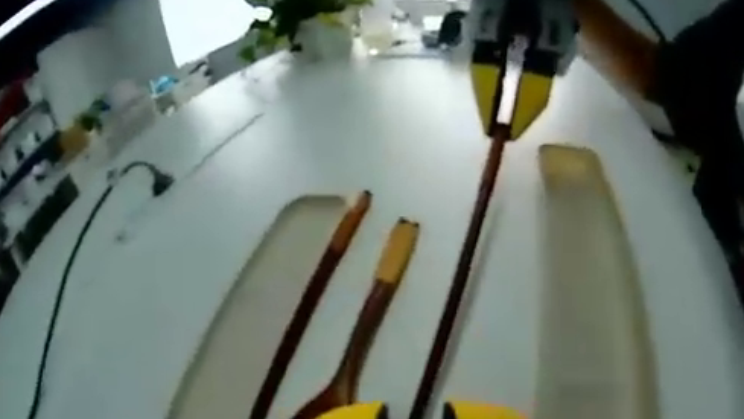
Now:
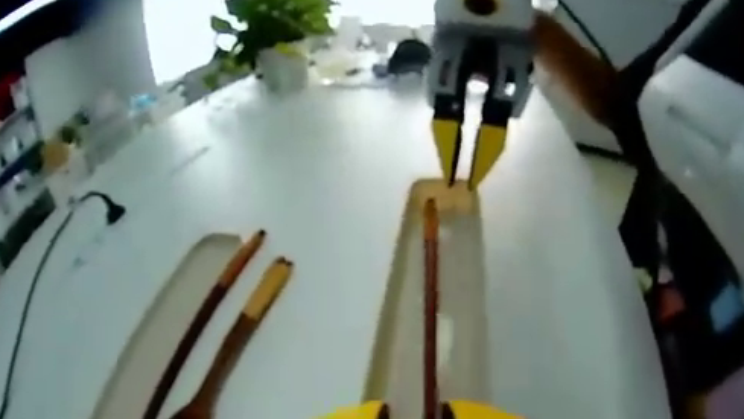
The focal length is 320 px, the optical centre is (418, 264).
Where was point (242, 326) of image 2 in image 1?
[380, 292]
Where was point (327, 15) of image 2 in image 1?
out of view
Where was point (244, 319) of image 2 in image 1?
[380, 283]
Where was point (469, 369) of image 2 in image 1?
[617, 322]
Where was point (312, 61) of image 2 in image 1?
[356, 32]
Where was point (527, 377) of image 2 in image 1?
[660, 328]
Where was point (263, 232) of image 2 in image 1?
[369, 193]
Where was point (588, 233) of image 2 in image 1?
[674, 205]
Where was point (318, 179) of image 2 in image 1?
[410, 141]
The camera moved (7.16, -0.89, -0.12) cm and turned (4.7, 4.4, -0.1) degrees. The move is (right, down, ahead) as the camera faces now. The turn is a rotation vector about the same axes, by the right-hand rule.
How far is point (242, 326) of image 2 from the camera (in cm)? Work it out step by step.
In image 1: (380, 292)
Lens distortion: too large to triangulate
Depth by eye ≈ 16.7 cm
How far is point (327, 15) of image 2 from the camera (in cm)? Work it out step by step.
In image 1: out of view, so can't triangulate
Depth by eye ≈ 69.8 cm
